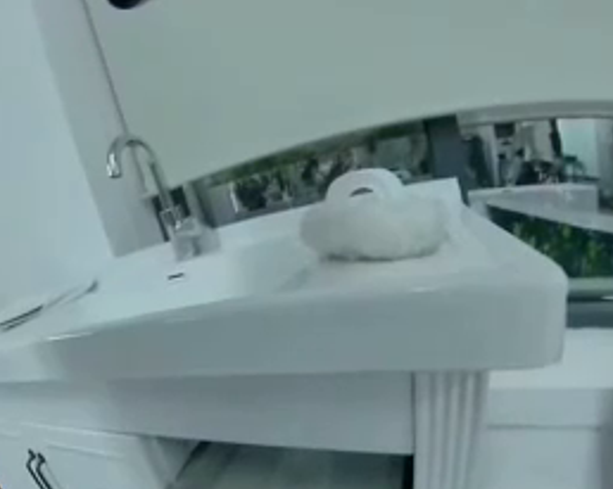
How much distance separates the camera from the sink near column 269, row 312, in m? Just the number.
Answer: 0.205
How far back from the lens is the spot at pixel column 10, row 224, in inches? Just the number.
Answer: 36.3
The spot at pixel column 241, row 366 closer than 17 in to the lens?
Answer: yes
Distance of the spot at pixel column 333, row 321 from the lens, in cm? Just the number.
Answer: 19.5
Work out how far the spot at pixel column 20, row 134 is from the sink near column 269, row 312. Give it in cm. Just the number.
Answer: 104.7
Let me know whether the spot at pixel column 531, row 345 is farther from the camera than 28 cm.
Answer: no
